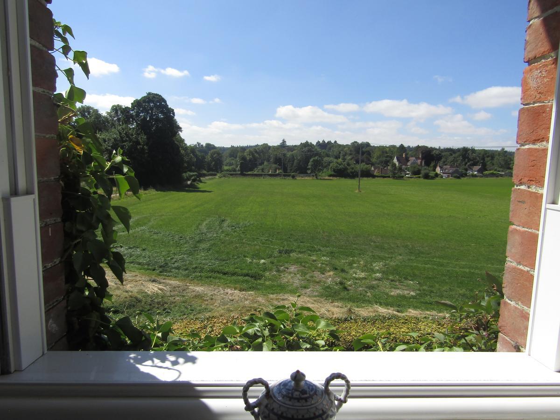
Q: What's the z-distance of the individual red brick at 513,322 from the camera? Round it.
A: 76 centimetres
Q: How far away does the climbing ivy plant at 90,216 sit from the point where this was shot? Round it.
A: 76 centimetres
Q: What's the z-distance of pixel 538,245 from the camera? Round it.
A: 70 centimetres
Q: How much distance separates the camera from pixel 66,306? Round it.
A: 75 centimetres
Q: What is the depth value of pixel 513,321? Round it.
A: 76 centimetres
